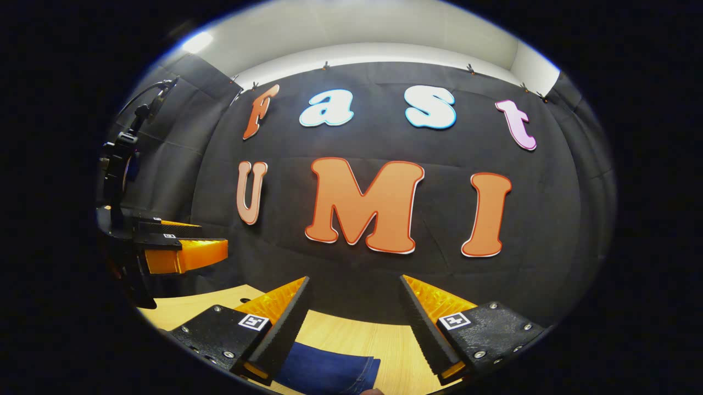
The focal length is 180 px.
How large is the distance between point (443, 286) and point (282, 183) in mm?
641

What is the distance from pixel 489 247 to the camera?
0.391m

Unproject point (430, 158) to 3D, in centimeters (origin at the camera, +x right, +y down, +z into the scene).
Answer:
(21.7, -14.1, 44.2)

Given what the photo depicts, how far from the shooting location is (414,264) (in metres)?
0.447

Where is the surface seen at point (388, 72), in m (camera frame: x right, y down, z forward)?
(0.139, -0.572, 0.488)

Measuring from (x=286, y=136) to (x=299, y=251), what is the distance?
461mm

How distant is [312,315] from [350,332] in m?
0.177

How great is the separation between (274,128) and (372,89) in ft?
1.371

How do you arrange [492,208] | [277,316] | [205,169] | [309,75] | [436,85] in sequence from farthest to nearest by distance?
[205,169]
[309,75]
[436,85]
[492,208]
[277,316]

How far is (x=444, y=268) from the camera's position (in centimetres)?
42.5

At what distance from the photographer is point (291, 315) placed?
85 millimetres

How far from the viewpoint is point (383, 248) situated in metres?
0.464

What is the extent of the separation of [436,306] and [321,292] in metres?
0.543

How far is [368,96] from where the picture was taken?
500mm

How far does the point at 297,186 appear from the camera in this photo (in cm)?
53.8

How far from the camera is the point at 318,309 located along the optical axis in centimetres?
53.7

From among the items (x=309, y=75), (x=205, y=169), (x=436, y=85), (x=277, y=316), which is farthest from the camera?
(x=205, y=169)

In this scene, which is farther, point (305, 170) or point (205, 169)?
point (205, 169)

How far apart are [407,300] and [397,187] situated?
0.380m

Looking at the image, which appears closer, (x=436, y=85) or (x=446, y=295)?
(x=446, y=295)

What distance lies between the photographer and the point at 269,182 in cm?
57.8

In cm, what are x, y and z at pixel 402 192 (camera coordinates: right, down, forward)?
(13.4, -3.2, 45.3)

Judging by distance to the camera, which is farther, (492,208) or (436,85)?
(436,85)
